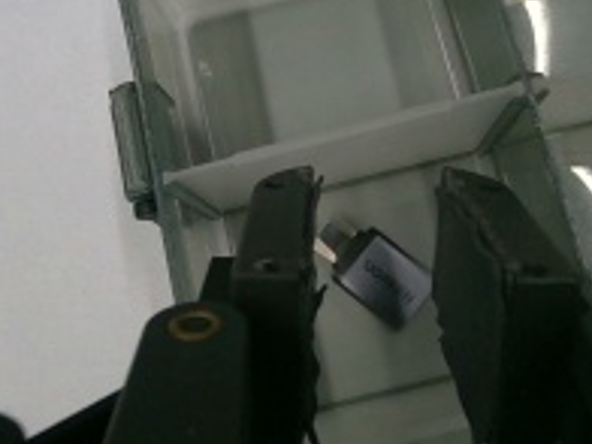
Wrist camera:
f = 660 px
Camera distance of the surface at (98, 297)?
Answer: about 0.153 meters
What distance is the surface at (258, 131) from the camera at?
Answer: about 0.153 meters
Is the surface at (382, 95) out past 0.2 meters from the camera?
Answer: no
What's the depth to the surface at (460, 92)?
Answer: about 0.149 meters
